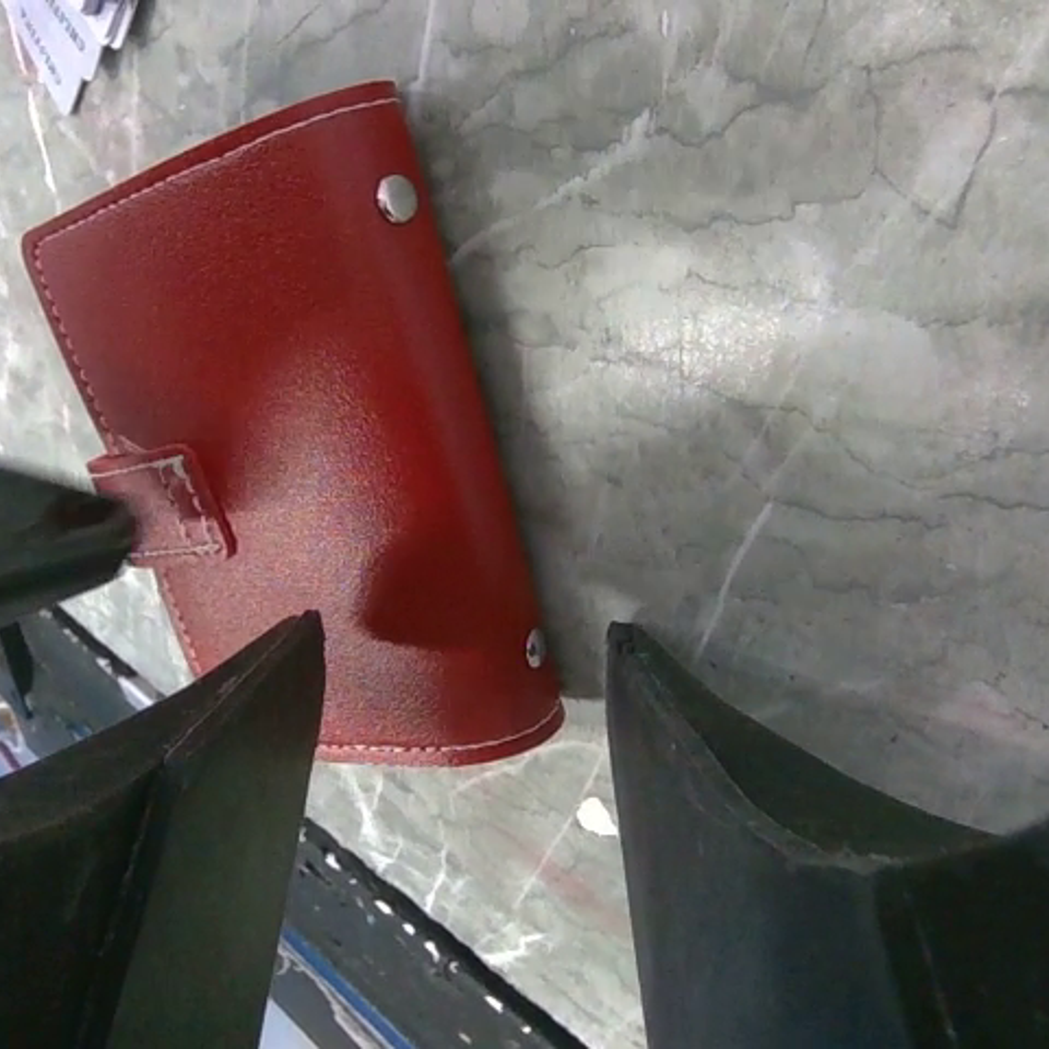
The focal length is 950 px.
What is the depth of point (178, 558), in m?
0.17
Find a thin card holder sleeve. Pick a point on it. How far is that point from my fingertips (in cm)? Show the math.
Where the fingertips would meet: pixel (461, 639), depth ~ 14.9 cm
Thin card holder sleeve: pixel (245, 293), depth ~ 14.4 cm
Forward = object depth - fingertip depth = 14.4 - 14.9 = -0.5 cm
Right of the fingertips ~ -3.3 cm
Down from the fingertips ~ -5.3 cm
Distance = sqrt(forward**2 + right**2 + down**2) = sqrt((-0.5)**2 + (-3.3)**2 + (-5.3)**2) = 6.3 cm
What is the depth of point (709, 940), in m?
0.07
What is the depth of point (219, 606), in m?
0.17
